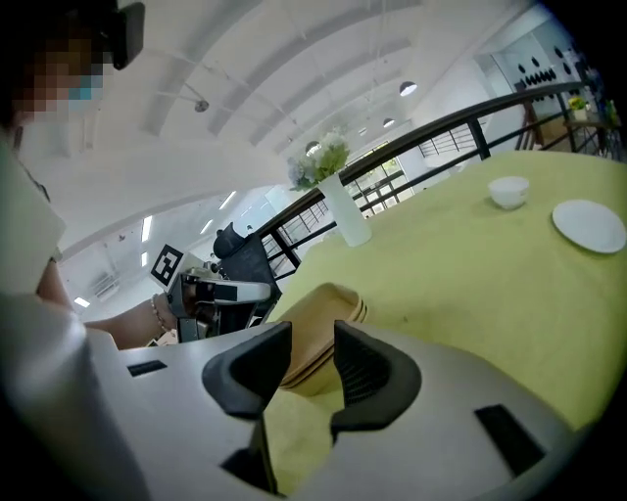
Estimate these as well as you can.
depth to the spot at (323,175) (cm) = 40.8
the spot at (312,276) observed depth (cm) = 48.2
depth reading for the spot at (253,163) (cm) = 370.2
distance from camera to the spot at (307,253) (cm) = 72.1
